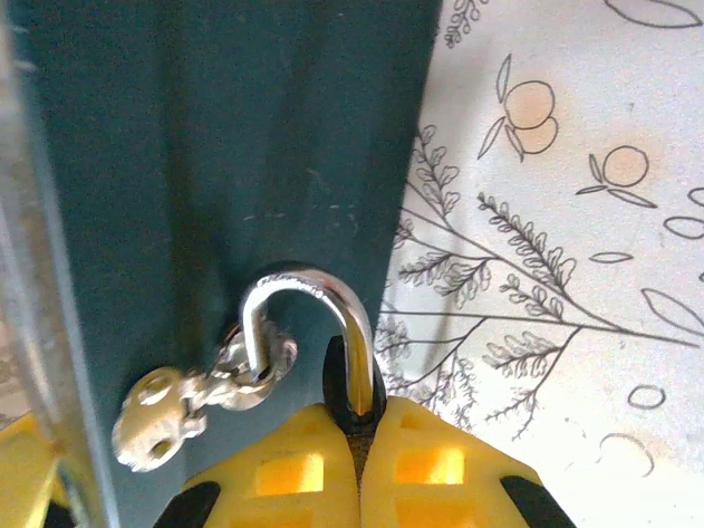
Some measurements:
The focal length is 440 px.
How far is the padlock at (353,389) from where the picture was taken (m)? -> About 0.087 m from the camera.
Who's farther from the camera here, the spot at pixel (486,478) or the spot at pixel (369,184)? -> I'd go with the spot at pixel (369,184).
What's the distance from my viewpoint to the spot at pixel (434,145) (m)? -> The spot at pixel (434,145) sits about 0.098 m away.
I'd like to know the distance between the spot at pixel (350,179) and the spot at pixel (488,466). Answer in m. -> roughly 0.061 m
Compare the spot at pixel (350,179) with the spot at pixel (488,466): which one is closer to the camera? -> The spot at pixel (488,466), by the look of it.
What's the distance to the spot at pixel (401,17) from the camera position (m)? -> The camera is 0.085 m from the spot at pixel (401,17).
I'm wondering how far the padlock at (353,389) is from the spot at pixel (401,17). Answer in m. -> Looks like 0.074 m.
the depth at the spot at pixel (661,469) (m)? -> Approximately 0.079 m.
